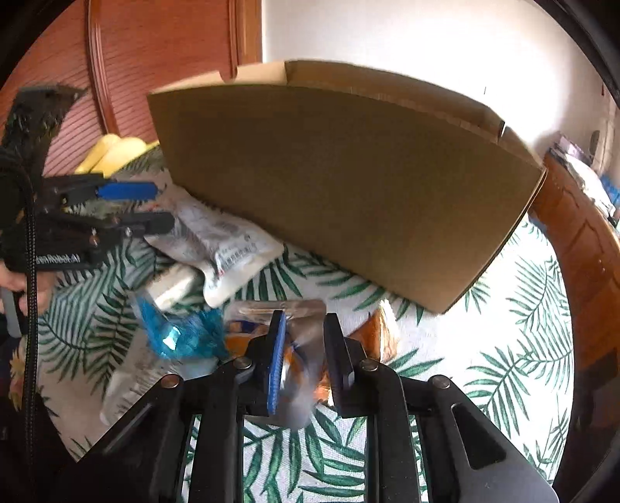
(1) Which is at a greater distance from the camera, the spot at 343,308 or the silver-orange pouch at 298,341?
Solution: It's the spot at 343,308.
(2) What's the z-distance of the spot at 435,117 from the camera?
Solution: 0.071 m.
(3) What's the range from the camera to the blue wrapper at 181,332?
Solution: About 0.118 m.
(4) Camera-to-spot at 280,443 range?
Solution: 0.098 m.
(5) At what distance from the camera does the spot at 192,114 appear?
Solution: Roughly 0.142 m.
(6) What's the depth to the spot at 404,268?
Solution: I'd say 0.138 m.
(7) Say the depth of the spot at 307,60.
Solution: 0.266 m or so.
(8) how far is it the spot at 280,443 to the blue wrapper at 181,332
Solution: About 0.083 m apart.
